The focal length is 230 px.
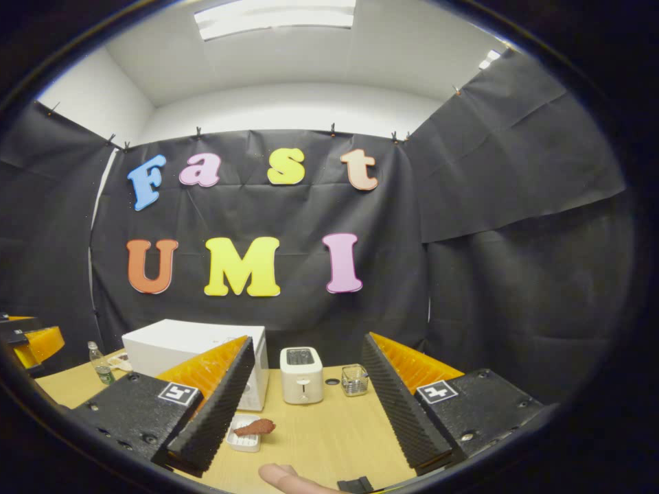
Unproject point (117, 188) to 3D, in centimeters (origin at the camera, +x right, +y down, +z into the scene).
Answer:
(-128.2, -43.7, 82.8)

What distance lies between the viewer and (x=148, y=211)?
867mm

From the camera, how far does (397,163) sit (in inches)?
46.26

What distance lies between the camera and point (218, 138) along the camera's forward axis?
104.4 cm

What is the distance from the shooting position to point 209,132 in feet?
3.466

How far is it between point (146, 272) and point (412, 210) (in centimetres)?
143.0

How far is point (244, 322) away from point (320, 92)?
1.961 metres

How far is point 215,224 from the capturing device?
0.963 m

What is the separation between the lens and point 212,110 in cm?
118.4

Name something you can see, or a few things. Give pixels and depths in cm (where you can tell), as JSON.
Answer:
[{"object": "small white tray", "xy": [242, 442]}, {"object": "glass holder", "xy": [354, 379]}, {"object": "toaster", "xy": [301, 374], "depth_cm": 52.0}]

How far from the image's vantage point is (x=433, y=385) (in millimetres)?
69

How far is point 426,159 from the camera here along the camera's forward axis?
102.4 centimetres

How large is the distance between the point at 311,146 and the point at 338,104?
652 millimetres

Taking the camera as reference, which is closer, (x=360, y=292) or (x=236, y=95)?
(x=360, y=292)

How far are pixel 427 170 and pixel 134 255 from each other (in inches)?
64.05

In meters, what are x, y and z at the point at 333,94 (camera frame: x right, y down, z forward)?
(0.095, -1.436, 1.411)

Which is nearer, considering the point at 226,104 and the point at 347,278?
the point at 347,278

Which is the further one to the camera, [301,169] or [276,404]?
[301,169]
